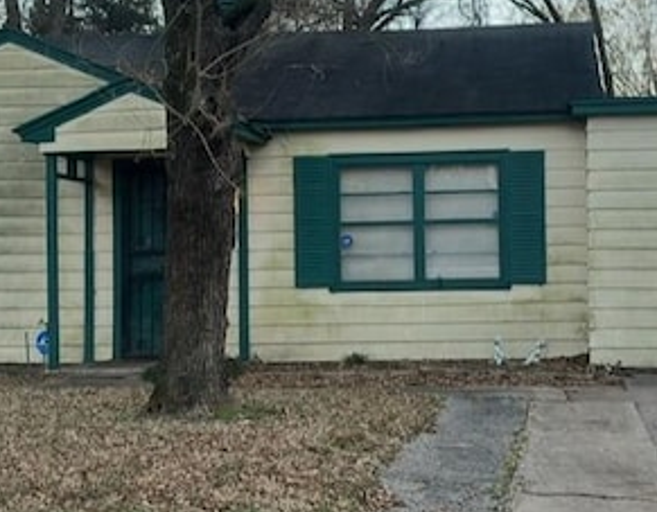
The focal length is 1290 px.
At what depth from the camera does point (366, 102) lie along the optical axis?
1437 cm

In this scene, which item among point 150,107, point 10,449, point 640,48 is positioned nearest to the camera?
point 10,449

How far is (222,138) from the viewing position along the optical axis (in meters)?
9.60

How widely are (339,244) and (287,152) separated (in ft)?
3.88

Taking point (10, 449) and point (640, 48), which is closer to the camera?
point (10, 449)

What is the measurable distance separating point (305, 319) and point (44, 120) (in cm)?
356

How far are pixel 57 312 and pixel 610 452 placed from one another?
24.0 feet

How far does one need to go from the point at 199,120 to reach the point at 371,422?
102 inches

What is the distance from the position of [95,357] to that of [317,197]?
3.07 m

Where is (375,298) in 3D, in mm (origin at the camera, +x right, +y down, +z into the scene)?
(519, 469, 14168)

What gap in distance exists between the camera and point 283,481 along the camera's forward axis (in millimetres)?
7289

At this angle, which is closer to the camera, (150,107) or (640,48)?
(150,107)

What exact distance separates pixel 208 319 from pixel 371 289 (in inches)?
186

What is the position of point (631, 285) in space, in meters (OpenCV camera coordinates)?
(3.16, 0.30, 13.52)

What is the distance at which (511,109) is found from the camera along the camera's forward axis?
1383 centimetres

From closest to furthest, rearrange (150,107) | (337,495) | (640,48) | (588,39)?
1. (337,495)
2. (150,107)
3. (588,39)
4. (640,48)

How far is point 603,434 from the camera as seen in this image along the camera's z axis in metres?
9.69

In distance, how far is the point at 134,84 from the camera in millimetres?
13313

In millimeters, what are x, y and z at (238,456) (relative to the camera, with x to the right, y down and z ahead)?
(-555, 1232, 7941)

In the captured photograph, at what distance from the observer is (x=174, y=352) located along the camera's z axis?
966 cm

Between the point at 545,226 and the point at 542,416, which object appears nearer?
the point at 542,416

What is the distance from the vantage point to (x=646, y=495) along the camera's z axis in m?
7.60

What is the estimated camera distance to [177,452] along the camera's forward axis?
320 inches
